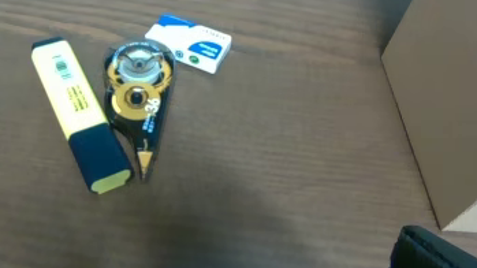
Query: The small blue-and-white packet @ column 190, row 47 — how far ahead of the fingertips along the approach axis?
Result: roughly 212 mm
Query: how far from the yellow plastic highlighter @ column 79, row 112 are the gripper tips right now
Result: roughly 170 mm
Query: how far do I still have to push forward to be even with the round yellow-and-black tape dispenser @ column 137, row 85
Result: roughly 176 mm
